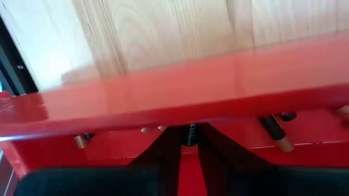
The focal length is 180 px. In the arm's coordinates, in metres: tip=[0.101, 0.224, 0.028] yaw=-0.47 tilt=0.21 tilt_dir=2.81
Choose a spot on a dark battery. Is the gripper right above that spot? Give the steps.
Dark battery: at (190, 135)
Going straight down, the gripper lands at: (191, 127)
Error right in the picture ~ 0.000 m
Error up in the picture ~ 0.002 m
Picture right, in the arm's axes = (cos(yaw), sin(yaw)) = (cos(-0.47), sin(-0.47)) = (0.892, -0.453)
Picture up, in the arm's axes = (-sin(yaw), cos(yaw)) = (0.453, 0.892)
Move = error right * picture right + error up * picture up = 0.000 * (0.892, -0.453) + 0.002 * (0.453, 0.892) = (0.001, 0.002) m
Goal = tip + move = (0.101, 0.224) + (0.001, 0.002) = (0.102, 0.226) m
Distance to move = sqrt(0.001**2 + 0.002**2) = 0.002 m
Lined up (within 0.02 m)? 0.002 < 0.02, so yes
